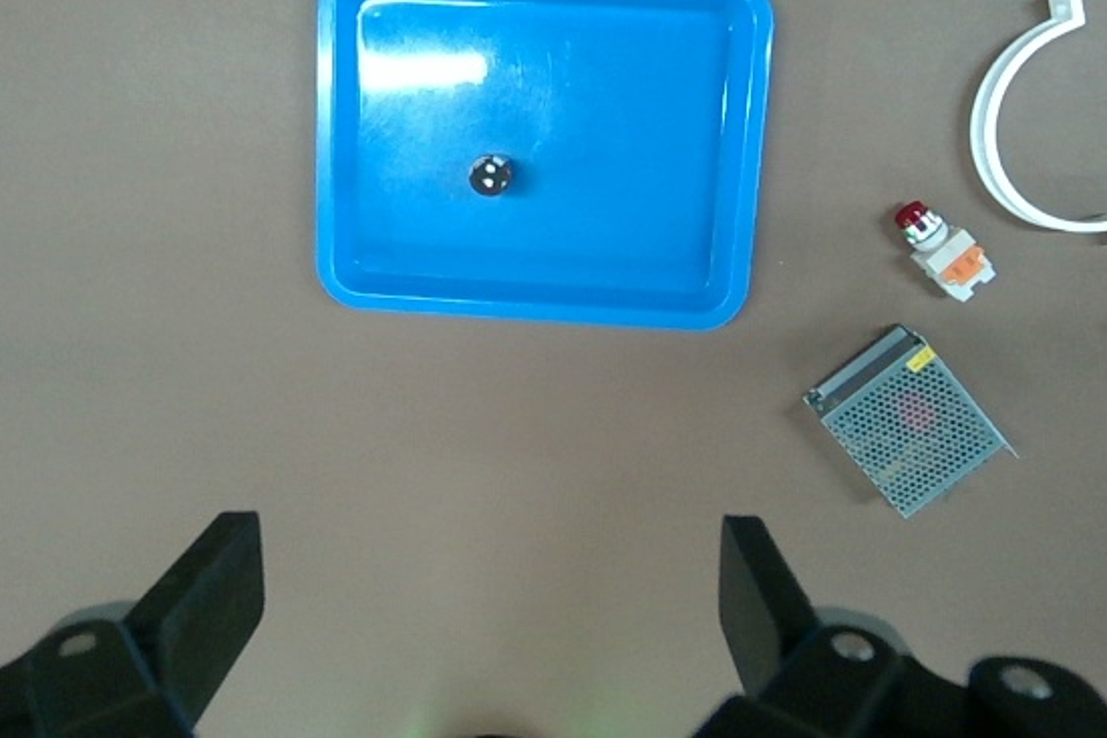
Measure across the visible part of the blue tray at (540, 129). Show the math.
True span ≈ 33.2 cm
Opposite edges: (319, 129), (759, 153)
Span in pixels = √((759 - 319)² + (153 - 129)²) = 441 px
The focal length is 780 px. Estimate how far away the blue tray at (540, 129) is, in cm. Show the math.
Depth = focal length · true span / span in pixels = 780 · 33.2 / 441 = 58.7 cm
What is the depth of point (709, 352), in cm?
63.4
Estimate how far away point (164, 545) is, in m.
0.685
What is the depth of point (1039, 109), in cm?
59.1
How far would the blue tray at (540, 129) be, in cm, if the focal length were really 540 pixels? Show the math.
Depth = focal length · true span / span in pixels = 540 · 33.2 / 441 = 40.7 cm
